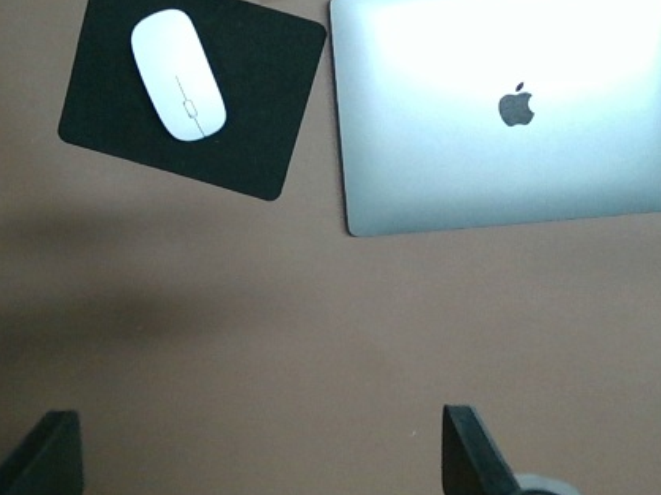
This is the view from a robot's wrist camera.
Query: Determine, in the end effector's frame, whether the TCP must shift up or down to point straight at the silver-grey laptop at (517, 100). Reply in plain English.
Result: In gripper coordinates, pointing straight at the silver-grey laptop at (517, 100) requires the gripper to move up.
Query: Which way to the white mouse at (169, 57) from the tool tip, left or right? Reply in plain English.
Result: To center on the white mouse at (169, 57), the arm must translate left.
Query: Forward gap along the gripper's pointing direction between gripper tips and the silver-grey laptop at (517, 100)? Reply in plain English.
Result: In the pointing direction, the distance still to close between the jaws and the silver-grey laptop at (517, 100) is 37.3 cm.
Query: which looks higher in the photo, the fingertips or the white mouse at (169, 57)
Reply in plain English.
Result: The white mouse at (169, 57) is higher in the photo.
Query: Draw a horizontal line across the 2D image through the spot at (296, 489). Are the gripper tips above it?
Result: Yes.
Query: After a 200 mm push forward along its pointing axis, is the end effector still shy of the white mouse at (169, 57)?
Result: yes
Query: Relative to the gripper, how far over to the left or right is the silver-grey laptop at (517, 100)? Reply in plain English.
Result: The left/right gap between the gripper fingers and the silver-grey laptop at (517, 100) measures 19.4 cm right.
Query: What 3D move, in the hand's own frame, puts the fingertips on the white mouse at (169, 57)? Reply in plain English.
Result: The fingertips will meet the white mouse at (169, 57) after a gripper-frame move of 10.2 cm left, 14.2 cm up and 36.1 cm forward.
